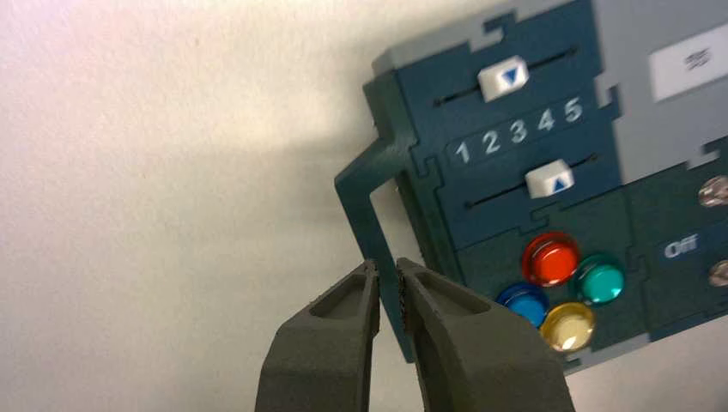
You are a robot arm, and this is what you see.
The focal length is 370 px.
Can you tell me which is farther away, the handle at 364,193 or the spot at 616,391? the spot at 616,391
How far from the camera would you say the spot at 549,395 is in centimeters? approx. 6.9cm
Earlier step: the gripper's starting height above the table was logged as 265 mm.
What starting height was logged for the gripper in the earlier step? The logged starting height was 265 mm.
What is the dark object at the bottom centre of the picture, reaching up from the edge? A two-fingered gripper
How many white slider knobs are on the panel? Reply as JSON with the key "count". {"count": 2}
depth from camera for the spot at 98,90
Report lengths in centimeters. approx. 25.4cm
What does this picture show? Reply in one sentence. A dark gripper reaches toward a blue, grey and green panel with sliders, coloured buttons and a side handle, lying on a pale surface.
